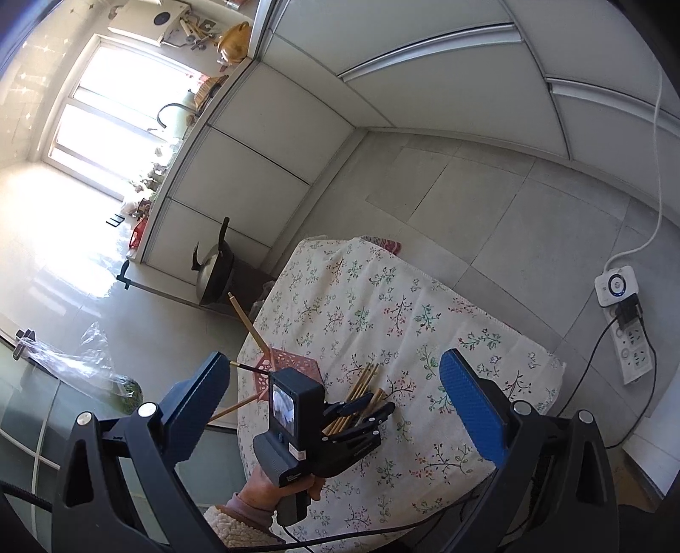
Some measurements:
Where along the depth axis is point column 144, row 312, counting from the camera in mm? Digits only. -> 921
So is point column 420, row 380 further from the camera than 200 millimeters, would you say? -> yes
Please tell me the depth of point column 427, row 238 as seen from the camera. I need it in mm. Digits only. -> 731
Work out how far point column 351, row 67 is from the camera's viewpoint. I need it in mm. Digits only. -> 627
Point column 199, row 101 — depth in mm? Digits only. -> 1023
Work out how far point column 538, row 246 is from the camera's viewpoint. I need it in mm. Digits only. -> 456
